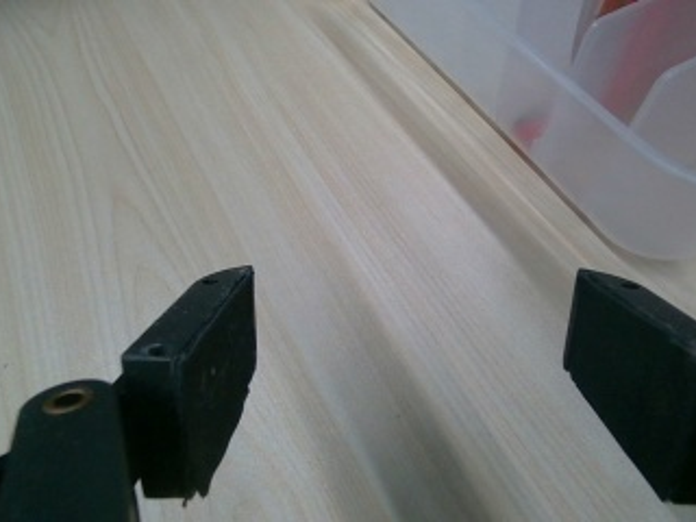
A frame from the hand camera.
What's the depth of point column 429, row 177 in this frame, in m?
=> Roughly 0.185 meters.
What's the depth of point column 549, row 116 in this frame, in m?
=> Roughly 0.148 meters.
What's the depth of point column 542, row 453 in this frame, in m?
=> Roughly 0.132 meters.
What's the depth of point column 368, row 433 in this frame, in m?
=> Roughly 0.141 meters.
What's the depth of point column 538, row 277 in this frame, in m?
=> Roughly 0.158 meters.
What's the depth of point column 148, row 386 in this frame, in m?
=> Roughly 0.066 meters.
